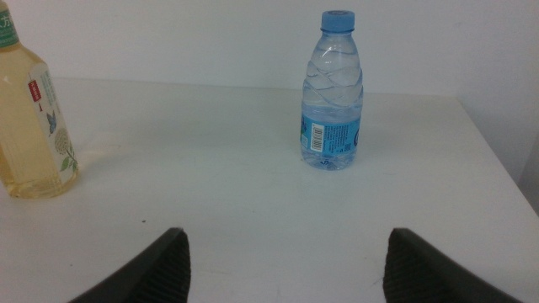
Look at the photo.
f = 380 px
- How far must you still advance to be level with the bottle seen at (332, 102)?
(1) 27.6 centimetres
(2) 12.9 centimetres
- (1)
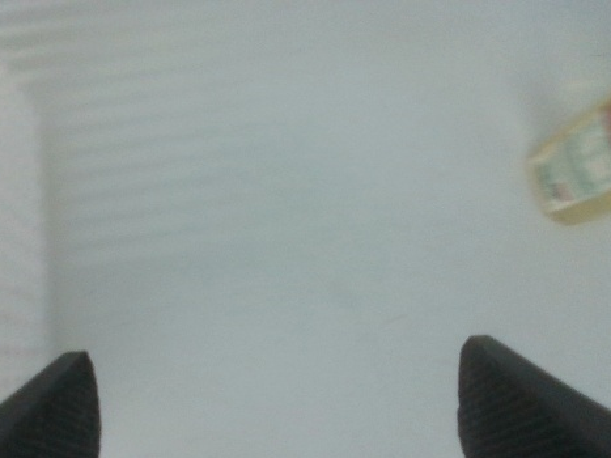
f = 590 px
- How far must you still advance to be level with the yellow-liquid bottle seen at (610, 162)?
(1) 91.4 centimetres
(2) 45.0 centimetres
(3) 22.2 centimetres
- (3)
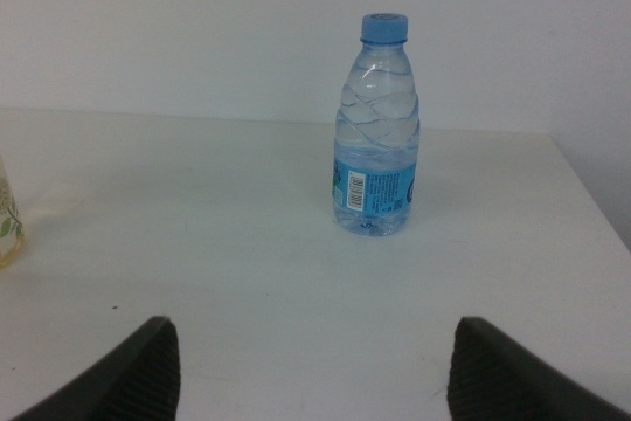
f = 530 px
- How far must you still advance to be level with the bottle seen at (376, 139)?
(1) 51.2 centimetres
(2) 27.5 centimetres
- (2)
